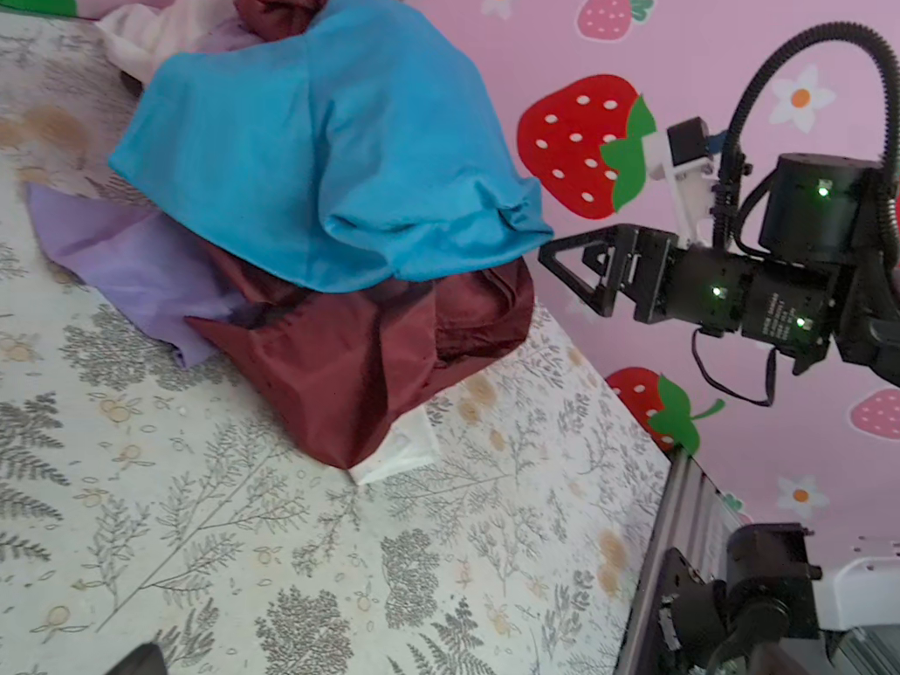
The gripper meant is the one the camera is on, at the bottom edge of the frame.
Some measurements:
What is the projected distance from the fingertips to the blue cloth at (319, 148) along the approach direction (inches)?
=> 13.2
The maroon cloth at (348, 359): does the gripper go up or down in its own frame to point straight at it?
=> down
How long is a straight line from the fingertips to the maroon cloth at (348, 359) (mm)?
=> 308
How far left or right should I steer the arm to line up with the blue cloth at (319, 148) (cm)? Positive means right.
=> -9.1
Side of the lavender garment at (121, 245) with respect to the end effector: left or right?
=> left
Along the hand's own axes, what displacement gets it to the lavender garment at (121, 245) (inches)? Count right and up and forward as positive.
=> [-8.5, -1.3, 11.9]
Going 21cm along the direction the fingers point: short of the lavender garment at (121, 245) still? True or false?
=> True
